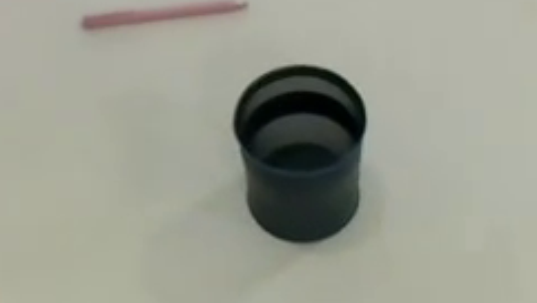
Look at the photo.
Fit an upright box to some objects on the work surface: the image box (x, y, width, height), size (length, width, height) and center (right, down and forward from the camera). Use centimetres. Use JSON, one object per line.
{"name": "black cup", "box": [234, 65, 131, 178], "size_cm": [9.2, 8.2, 9.5], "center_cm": [2.0, 0.6, 54.7]}

